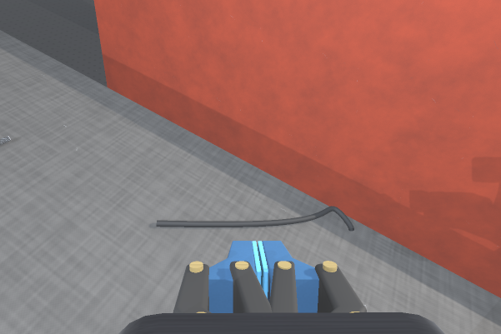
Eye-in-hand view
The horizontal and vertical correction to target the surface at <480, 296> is 24.6 centimetres to the right and 12.7 centimetres down.
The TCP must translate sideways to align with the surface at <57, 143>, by 21.3 centimetres to the left.
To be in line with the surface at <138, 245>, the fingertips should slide 9.8 centimetres to the left.
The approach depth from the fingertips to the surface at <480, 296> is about 15.8 centimetres.
